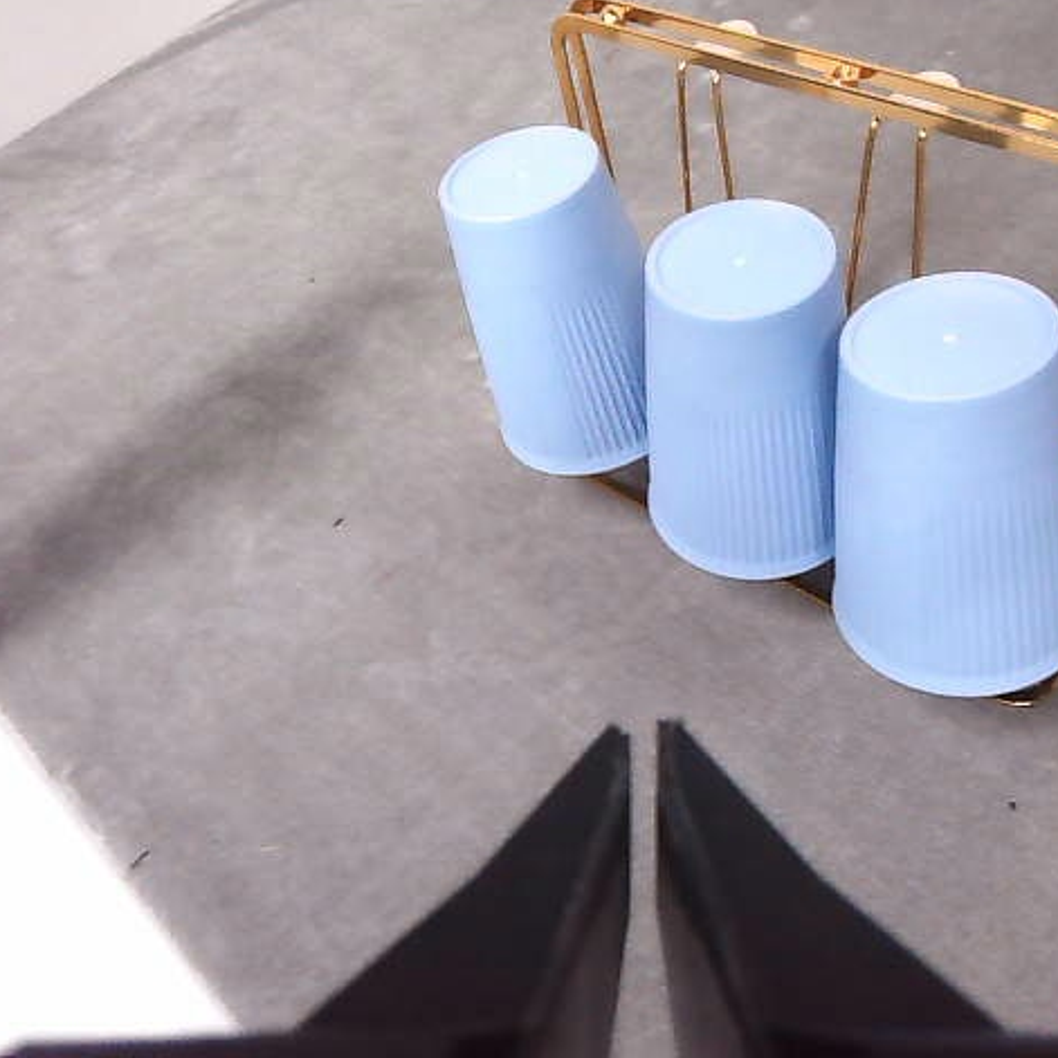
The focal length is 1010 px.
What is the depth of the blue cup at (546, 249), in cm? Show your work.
True size ≈ 12.2 cm
Edges: (517, 130), (602, 470)
Size in the image = sqrt((602 - 517)^2 + (470 - 130)^2) = 350 px
Depth = focal length * true size / size in the image = 1010 * 12.2 / 350 = 35.2 cm
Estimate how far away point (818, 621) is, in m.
0.387
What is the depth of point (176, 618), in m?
0.446
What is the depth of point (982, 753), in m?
0.345
